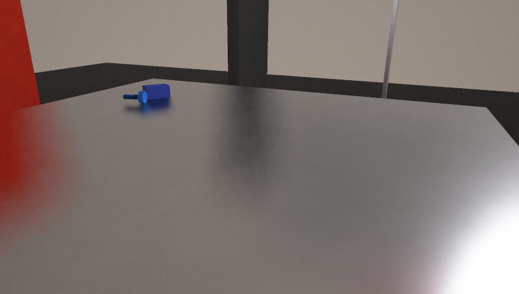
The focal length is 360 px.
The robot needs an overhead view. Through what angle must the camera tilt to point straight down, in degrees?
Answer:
70 deg
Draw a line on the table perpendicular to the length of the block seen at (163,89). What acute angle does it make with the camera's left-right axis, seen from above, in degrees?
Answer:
57 deg
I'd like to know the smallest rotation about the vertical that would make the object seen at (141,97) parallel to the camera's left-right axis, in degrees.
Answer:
6 deg
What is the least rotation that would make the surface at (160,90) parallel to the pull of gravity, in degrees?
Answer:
0 deg
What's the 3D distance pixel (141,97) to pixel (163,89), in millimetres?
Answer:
78 millimeters
